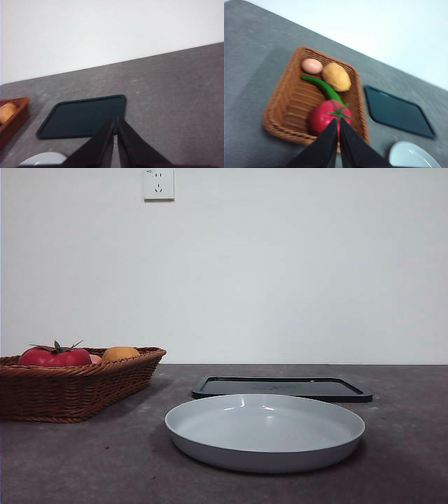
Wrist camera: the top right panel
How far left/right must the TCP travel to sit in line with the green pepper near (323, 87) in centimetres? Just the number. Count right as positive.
-3.9

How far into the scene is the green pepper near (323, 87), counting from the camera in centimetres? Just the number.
40.6

